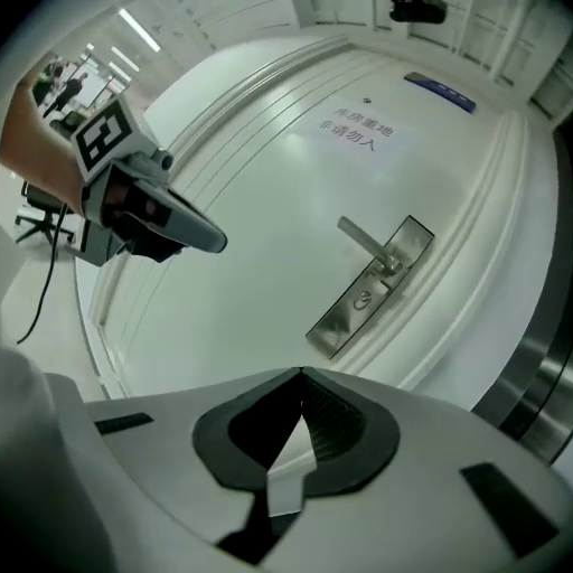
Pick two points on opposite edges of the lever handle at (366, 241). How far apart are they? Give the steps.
Actual size ≈ 12.8 cm
Endpoints: (339, 218), (398, 269)
Size in the image = sqrt((398 - 339)^2 + (269 - 218)^2) = 78 px
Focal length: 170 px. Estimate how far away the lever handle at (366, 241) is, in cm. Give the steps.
Distance = focal length * actual size / size in the image = 170 * 12.8 / 78 = 27.9 cm
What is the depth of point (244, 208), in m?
0.397
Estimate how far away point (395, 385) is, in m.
0.246
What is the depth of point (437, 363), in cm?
23.7
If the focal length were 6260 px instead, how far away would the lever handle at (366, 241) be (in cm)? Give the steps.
Distance = focal length * actual size / size in the image = 6260 * 12.8 / 78 = 1027.3 cm
